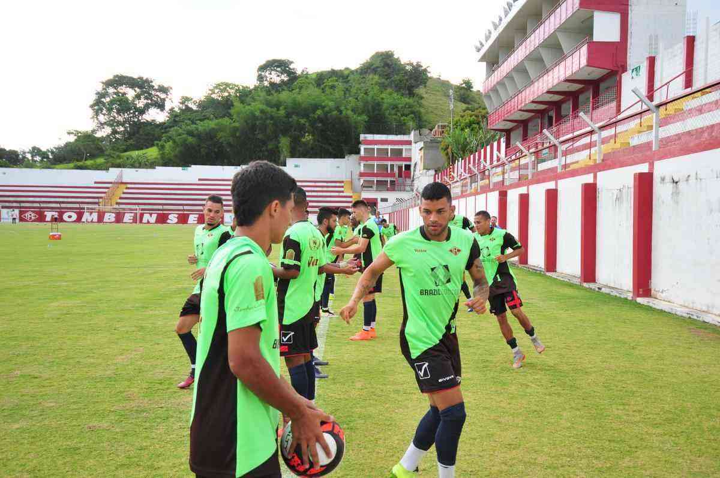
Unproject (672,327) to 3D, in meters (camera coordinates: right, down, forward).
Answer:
(5.14, 1.46, 9.98)

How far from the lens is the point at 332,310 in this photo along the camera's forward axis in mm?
12477

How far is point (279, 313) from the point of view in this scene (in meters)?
5.53

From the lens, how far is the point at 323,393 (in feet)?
20.4

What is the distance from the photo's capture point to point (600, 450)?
4684 millimetres

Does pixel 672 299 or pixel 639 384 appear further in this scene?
pixel 672 299

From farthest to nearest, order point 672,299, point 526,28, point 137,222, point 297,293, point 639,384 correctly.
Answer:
point 137,222, point 526,28, point 672,299, point 639,384, point 297,293

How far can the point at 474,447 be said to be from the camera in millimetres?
4750

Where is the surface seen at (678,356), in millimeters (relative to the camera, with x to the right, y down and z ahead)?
(4209, 1555, 8016)

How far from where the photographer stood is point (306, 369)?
17.4 ft

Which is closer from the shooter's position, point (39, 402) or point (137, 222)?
point (39, 402)

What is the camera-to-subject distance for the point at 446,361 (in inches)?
159

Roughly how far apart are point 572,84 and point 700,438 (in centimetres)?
3216

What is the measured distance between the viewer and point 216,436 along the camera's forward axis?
2270 millimetres

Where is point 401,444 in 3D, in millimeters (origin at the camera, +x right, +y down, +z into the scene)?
(328, 1620, 4773)

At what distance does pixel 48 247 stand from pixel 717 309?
2734 centimetres

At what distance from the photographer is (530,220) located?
21172mm

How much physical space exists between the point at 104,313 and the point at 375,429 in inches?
306

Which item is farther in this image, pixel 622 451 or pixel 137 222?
pixel 137 222

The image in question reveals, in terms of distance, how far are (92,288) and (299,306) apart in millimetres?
11056

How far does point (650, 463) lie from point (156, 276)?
51.2 feet

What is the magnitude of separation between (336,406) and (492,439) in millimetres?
1558

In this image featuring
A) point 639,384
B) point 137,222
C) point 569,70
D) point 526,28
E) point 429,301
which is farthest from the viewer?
point 137,222
